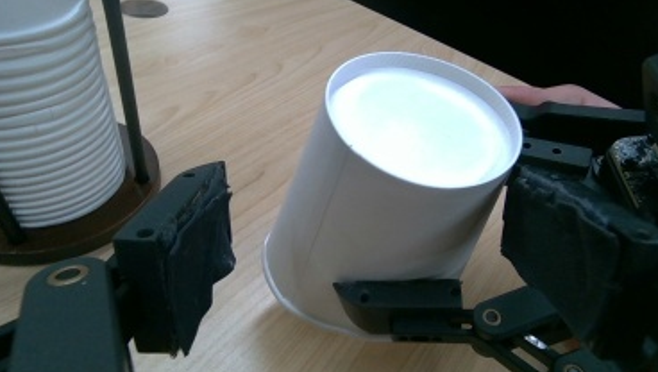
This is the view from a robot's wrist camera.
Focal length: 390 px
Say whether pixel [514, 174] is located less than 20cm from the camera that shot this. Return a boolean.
True
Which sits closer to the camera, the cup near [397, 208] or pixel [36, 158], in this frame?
cup near [397, 208]
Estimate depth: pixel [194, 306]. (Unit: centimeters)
8
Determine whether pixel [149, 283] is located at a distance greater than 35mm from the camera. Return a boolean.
True
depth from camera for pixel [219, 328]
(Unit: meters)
0.19
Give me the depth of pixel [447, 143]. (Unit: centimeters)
11
